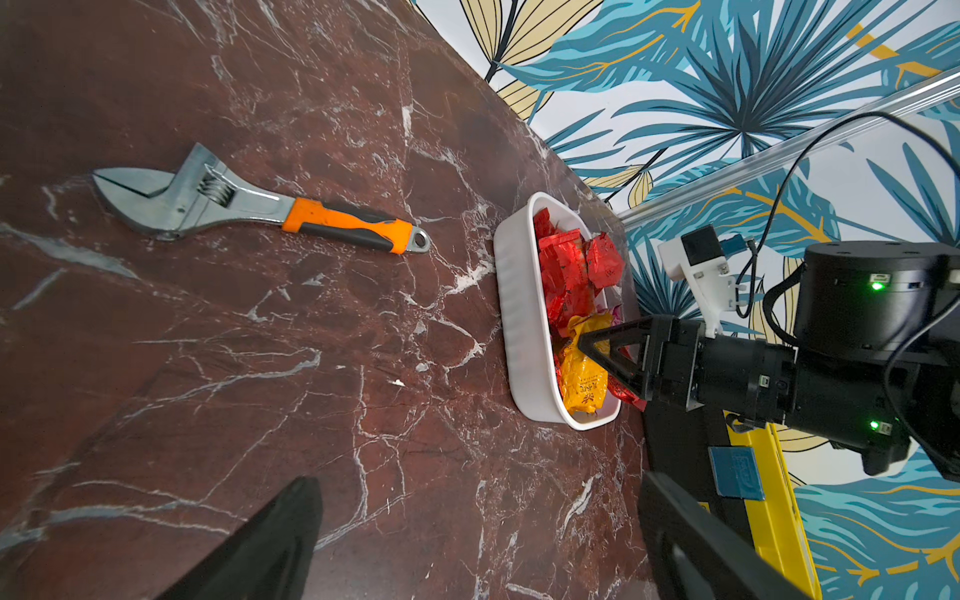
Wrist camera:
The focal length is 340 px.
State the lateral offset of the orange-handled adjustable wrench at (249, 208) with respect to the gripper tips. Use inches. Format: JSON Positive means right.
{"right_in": -5.5}

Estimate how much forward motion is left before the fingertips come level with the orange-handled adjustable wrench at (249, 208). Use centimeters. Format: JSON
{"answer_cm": 14.5}

